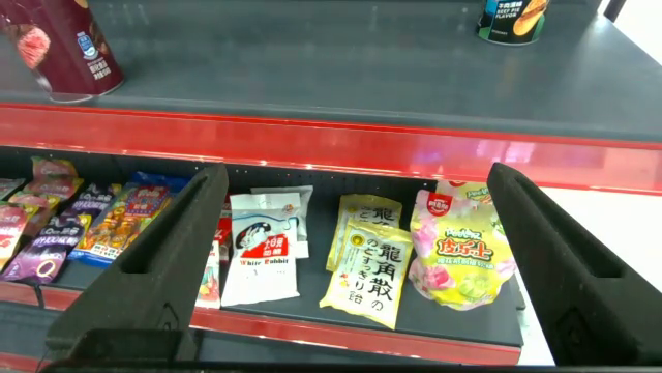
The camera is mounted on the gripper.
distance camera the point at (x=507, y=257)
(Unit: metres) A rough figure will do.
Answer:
approx. 0.51 metres
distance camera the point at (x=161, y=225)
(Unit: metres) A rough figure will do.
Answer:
approx. 0.09 metres
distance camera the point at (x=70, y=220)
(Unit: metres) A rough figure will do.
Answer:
approx. 0.74 metres
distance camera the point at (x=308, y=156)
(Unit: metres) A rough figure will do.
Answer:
approx. 0.27 metres
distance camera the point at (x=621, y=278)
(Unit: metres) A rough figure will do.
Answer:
approx. 0.08 metres
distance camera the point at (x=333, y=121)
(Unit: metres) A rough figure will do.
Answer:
approx. 0.27 metres
